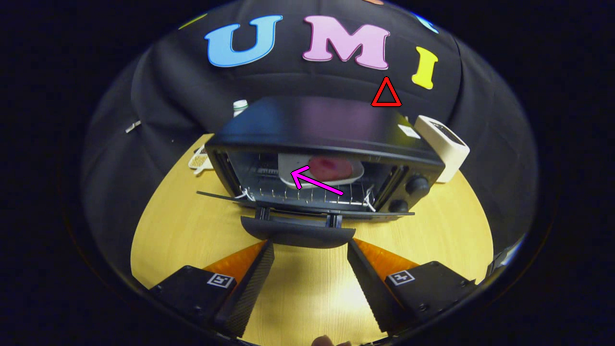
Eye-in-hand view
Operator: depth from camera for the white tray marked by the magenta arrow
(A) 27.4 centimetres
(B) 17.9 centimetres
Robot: A
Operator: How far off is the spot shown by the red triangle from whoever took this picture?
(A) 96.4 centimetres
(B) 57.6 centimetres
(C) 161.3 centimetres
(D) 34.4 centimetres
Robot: B
